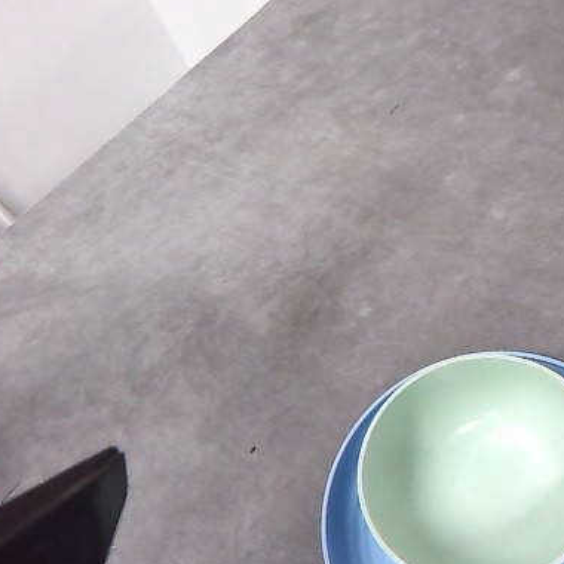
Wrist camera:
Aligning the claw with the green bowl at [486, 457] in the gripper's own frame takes 7.1 centimetres right and 16.5 centimetres down.
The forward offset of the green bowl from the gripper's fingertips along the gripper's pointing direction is 24.8 centimetres.
